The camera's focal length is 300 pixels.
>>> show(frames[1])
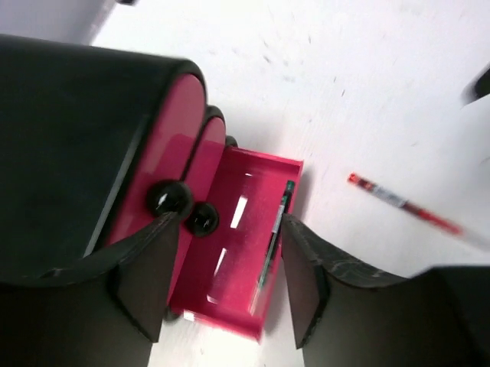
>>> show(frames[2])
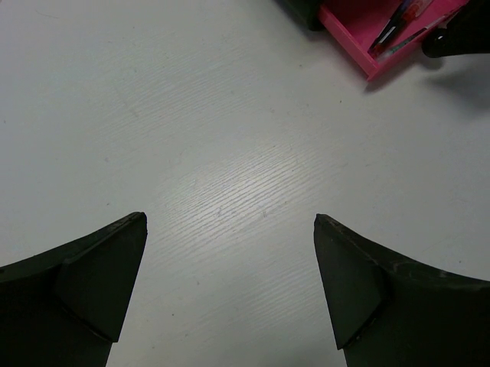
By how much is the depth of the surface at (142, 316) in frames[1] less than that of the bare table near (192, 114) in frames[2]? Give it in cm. 25.5cm
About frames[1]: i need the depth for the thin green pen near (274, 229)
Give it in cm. 31.0cm
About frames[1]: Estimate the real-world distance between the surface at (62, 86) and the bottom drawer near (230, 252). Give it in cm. 21.1cm
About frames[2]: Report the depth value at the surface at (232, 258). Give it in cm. 30.9cm
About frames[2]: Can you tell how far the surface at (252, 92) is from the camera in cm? 35.6cm
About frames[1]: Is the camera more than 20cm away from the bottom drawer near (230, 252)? Yes
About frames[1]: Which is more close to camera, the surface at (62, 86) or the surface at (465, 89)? The surface at (62, 86)
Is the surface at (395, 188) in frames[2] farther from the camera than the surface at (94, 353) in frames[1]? Yes
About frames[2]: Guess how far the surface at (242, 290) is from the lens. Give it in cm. 30.1cm
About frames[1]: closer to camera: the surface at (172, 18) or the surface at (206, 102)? The surface at (206, 102)
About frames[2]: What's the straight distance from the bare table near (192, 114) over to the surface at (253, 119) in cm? 7.2cm
